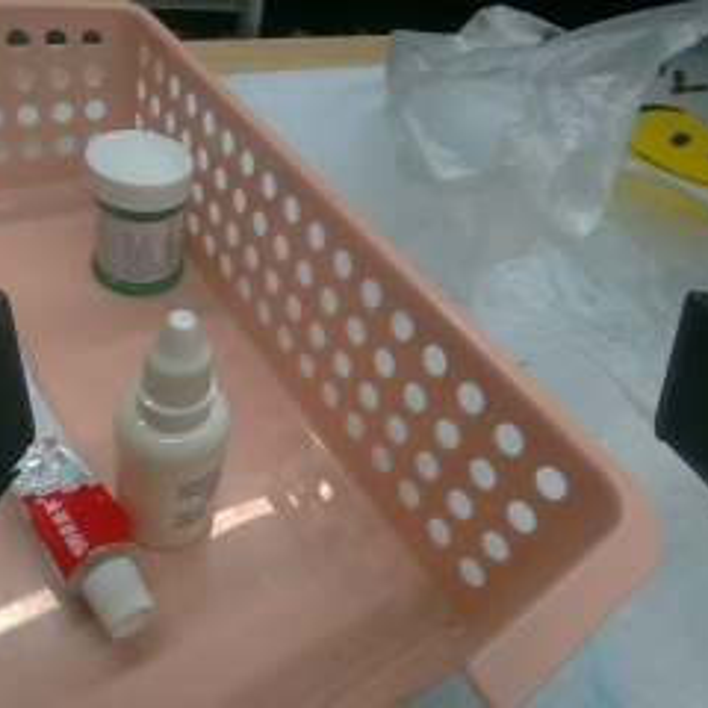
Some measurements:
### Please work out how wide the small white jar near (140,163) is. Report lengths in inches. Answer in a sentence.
The width of the small white jar near (140,163) is 1.2 inches.

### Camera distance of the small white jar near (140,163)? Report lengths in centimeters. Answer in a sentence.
The depth of the small white jar near (140,163) is 24.0 centimeters.

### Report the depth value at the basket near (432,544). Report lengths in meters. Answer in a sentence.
The distance between the lens and the basket near (432,544) is 0.203 meters.

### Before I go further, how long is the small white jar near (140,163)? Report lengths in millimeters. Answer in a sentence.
Measured along its longest side, the small white jar near (140,163) is about 64 millimeters.

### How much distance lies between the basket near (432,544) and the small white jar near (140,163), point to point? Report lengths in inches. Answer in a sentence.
The distance from the basket near (432,544) to the small white jar near (140,163) is 6.7 inches.

